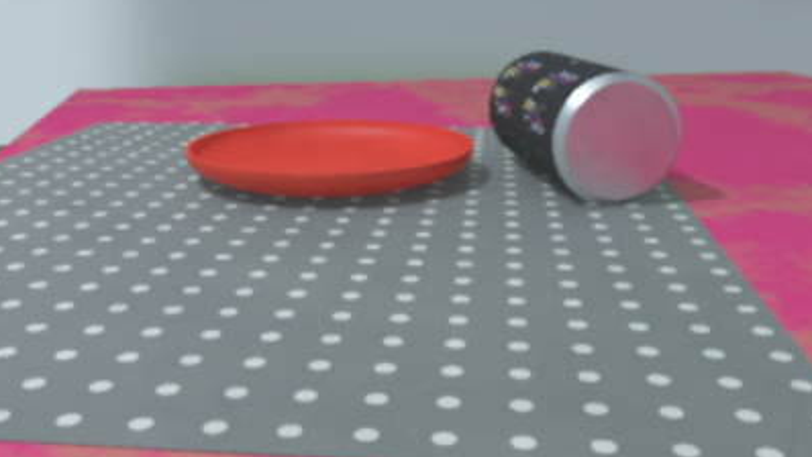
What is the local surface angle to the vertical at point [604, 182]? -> 0 degrees
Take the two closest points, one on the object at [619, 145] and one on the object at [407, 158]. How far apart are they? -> 0.7 in
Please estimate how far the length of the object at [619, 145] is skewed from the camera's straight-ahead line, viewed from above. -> 11 degrees
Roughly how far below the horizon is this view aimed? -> 16 degrees
